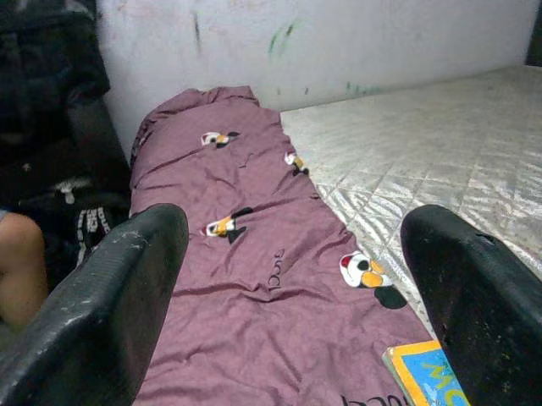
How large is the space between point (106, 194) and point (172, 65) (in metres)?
0.524

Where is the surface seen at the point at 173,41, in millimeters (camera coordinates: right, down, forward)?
(-341, -553, 1188)

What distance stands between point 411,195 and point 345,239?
0.775 ft

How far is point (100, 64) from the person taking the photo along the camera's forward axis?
95.6cm

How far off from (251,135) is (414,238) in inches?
40.64

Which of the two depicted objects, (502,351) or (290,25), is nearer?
(502,351)

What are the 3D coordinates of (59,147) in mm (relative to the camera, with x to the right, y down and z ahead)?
(-579, -148, 939)

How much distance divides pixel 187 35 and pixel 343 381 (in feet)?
3.870

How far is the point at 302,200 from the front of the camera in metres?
0.759

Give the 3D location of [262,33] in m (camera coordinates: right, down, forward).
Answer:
(-0.033, -0.607, 1.238)

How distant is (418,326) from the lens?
47.7 cm

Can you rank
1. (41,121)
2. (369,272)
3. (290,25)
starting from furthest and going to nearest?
(290,25), (41,121), (369,272)

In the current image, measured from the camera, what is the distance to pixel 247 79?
1303mm

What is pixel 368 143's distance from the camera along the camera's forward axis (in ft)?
3.356

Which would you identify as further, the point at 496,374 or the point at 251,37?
the point at 251,37

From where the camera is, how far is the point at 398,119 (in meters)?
1.161

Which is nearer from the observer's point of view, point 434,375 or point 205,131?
point 434,375

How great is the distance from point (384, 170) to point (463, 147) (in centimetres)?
24.8

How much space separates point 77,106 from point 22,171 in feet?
0.800

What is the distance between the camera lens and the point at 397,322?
47.7 centimetres

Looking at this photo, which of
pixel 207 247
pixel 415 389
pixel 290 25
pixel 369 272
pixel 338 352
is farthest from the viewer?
pixel 290 25

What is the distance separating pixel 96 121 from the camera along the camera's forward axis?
1.076m

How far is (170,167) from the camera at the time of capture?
97.5 cm
